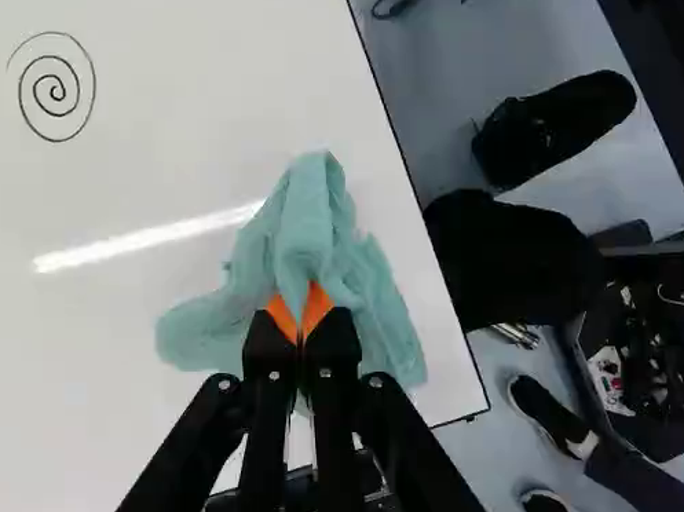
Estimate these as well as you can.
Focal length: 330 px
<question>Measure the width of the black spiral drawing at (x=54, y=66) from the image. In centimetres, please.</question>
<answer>6.9 centimetres</answer>
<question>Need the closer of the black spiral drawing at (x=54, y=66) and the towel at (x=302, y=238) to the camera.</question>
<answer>It's the towel.</answer>
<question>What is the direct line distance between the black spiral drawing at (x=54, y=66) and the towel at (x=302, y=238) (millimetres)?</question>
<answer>Close to 283 millimetres.</answer>
